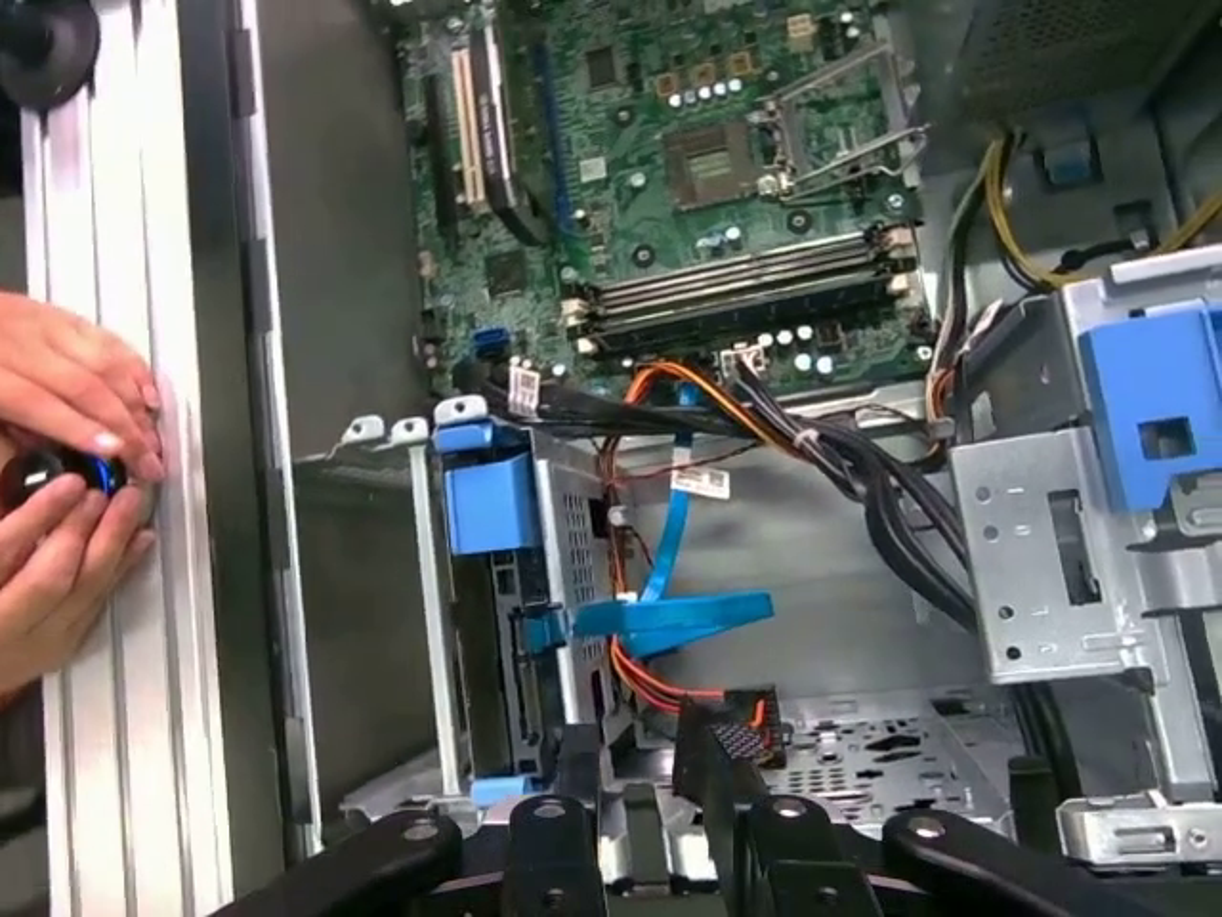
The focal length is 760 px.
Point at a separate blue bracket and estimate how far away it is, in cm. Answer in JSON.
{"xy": [1152, 367], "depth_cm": 17.9}
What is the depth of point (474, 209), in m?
0.39
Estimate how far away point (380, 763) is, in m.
0.29
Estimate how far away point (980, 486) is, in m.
0.19
